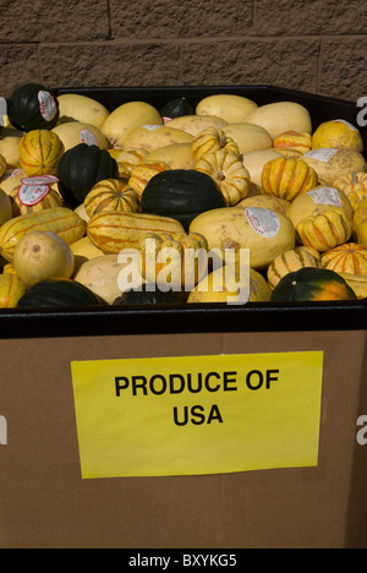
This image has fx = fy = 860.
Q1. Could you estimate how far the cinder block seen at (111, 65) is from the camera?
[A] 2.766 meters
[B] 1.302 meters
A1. A

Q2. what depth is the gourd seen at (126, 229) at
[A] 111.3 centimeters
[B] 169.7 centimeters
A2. B

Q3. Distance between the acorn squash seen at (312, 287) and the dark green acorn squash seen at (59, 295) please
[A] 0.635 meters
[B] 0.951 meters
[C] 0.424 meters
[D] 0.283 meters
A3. C

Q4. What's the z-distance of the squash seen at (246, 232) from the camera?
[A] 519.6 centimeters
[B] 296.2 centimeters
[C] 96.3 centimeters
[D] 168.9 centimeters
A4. D

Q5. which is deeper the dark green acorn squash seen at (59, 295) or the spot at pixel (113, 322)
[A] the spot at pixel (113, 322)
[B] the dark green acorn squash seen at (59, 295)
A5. B

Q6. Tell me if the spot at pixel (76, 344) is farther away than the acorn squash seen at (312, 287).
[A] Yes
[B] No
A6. B

